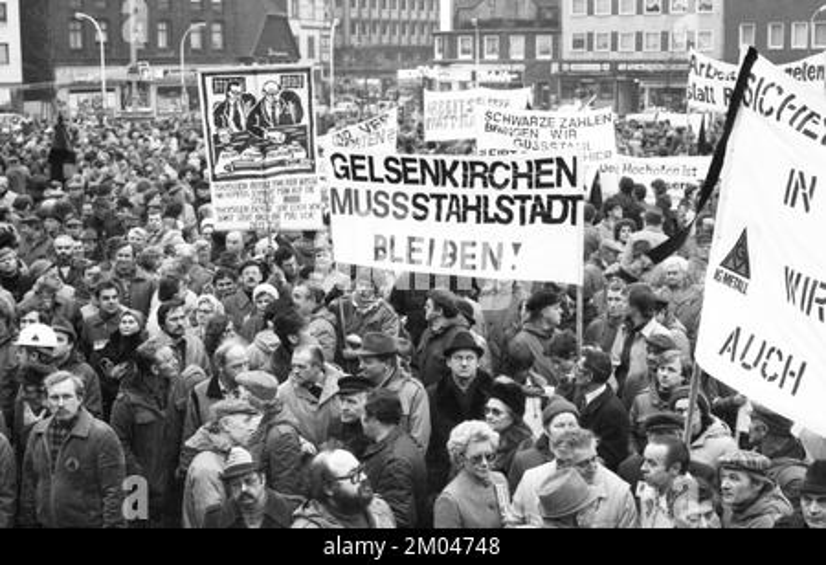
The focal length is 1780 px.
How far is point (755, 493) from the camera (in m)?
7.039
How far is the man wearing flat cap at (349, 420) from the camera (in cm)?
829.7
